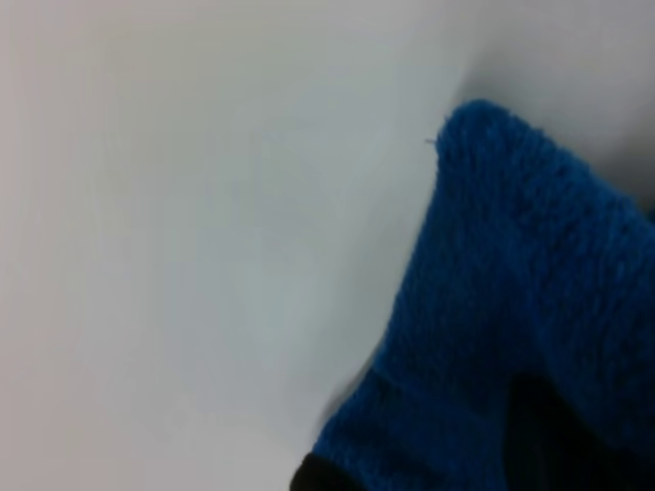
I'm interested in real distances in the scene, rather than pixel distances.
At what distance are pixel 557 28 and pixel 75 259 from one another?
123mm

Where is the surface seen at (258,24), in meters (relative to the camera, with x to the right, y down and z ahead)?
(-0.014, -0.048, 0.133)

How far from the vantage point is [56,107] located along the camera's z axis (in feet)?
0.497

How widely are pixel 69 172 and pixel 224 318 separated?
53 mm

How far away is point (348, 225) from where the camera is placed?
0.449 ft

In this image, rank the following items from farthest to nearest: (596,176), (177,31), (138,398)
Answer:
(138,398), (177,31), (596,176)

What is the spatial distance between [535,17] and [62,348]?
0.139m

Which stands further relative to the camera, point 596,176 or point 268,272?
point 268,272

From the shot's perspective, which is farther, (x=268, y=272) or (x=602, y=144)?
(x=268, y=272)

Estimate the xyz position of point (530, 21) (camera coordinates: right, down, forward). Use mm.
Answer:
(39, -43, 117)

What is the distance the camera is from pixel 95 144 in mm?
151

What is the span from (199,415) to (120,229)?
52 millimetres

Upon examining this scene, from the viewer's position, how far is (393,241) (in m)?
0.135

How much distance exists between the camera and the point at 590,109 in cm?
11.8

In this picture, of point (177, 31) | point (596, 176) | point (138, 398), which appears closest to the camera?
point (596, 176)

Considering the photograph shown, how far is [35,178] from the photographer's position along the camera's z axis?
15.8cm

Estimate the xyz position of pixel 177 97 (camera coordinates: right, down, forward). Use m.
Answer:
(-0.033, -0.035, 0.142)

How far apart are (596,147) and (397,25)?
0.045 m

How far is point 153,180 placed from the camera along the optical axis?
149 millimetres

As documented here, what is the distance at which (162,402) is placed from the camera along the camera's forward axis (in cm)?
16.4

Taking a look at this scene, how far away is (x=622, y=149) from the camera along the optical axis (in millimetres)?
119
